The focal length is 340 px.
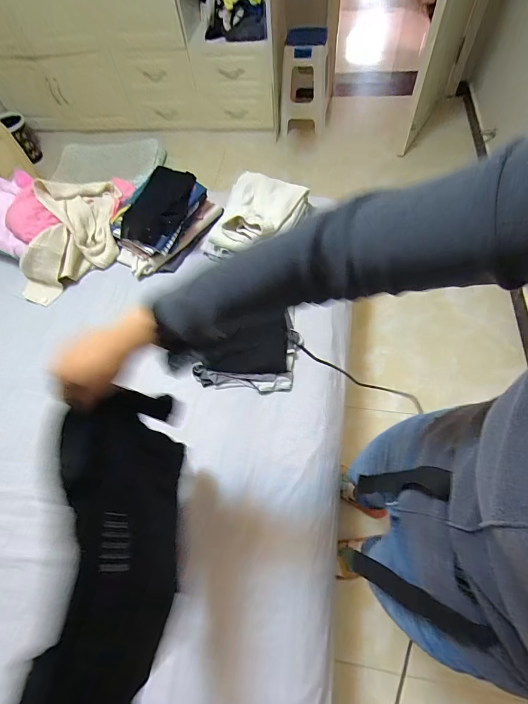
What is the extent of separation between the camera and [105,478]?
54.4cm

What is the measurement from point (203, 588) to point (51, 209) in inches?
48.06

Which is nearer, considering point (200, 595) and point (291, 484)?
point (200, 595)

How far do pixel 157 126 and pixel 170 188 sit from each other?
161.6 cm

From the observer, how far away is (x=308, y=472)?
0.849 meters

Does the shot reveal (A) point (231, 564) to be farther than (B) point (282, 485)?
No

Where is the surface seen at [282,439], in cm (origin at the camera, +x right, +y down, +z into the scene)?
(4.7, 22.7, 87.2)

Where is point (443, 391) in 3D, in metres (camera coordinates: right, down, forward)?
(0.752, 0.166, 1.407)

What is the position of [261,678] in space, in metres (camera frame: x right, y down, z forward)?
(-0.004, 0.647, 0.667)

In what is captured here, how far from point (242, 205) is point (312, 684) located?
1295 millimetres

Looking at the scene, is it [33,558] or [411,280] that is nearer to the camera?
[411,280]

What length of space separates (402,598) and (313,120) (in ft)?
8.820

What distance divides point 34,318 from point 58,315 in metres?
0.082

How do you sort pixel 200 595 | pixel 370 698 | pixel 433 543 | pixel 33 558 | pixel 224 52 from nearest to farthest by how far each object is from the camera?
1. pixel 433 543
2. pixel 200 595
3. pixel 33 558
4. pixel 370 698
5. pixel 224 52

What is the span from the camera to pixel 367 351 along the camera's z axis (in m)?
1.443

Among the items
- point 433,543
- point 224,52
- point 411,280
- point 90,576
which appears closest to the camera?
point 411,280

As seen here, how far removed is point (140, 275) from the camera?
1173mm

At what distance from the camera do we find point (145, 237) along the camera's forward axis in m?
1.069

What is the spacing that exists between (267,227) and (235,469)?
0.744m

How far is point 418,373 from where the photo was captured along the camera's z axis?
55.71 inches

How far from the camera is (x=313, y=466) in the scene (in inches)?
33.76

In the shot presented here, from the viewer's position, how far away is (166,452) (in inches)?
25.36

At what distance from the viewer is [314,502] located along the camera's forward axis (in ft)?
2.699
